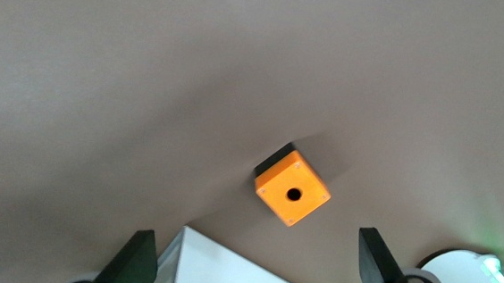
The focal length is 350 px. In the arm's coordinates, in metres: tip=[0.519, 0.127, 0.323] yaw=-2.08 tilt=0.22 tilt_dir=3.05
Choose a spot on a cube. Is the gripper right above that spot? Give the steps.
Cube: at (291, 195)
Going straight down, the gripper lands at: (247, 77)
Offset right in the image ≈ 0.054 m
Offset up in the image ≈ -0.158 m
Image right, in the arm's axes = (cos(yaw), sin(yaw)) = (cos(-2.08), sin(-2.08)) = (-0.487, -0.873)
Image up, in the arm's axes = (-sin(yaw), cos(yaw)) = (0.873, -0.487)
Move = offset right * image right + offset up * image up = 0.054 * (-0.487, -0.873) + (-0.158) * (0.873, -0.487) = (-0.164, 0.030) m
Goal = tip + move = (0.519, 0.127) + (-0.164, 0.030) = (0.355, 0.157) m
Distance to move = sqrt((-0.164)^2 + 0.030^2) = 0.167 m
Lined up (within 0.02 m)? 0.167 >= 0.02, so no
